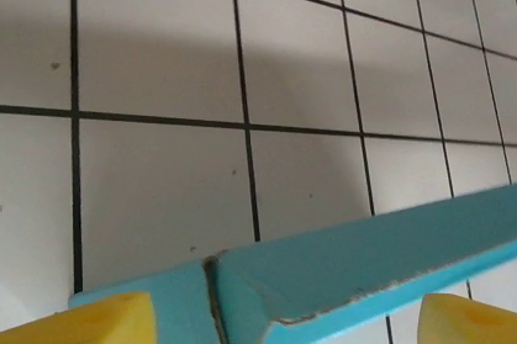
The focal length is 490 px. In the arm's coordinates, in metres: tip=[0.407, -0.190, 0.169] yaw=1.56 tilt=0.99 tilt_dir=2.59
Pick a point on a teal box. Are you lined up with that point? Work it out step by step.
Teal box: pixel (246, 307)
Going straight down, the gripper lands at: (225, 314)
Offset right in the picture ≈ 0.003 m
Offset up in the picture ≈ 0.002 m
Picture right, in the arm's axes = (cos(yaw), sin(yaw)) = (cos(1.56), sin(1.56)) = (0.011, 1.000)
Picture up, in the arm's axes = (-sin(yaw), cos(yaw)) = (-1.000, 0.011)
Move = offset right × picture right + offset up × picture up = 0.003 × (0.011, 1.000) + 0.002 × (-1.000, 0.011) = (-0.002, 0.003) m
New position = tip + move = (0.407, -0.190) + (-0.002, 0.003) = (0.405, -0.187) m
Length of the move = √((-0.002)² + 0.003²) = 0.004 m
Lined up (within 0.02 m)? 0.004 < 0.02, so yes
